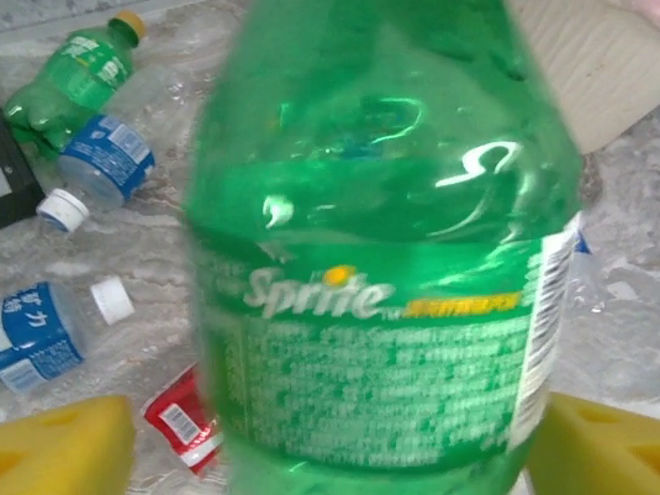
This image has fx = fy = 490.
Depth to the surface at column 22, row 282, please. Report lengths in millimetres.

369

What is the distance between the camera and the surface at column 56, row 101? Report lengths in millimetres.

383

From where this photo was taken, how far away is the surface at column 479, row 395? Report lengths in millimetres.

65

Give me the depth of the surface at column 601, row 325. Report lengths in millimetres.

456

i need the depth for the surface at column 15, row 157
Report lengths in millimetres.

365

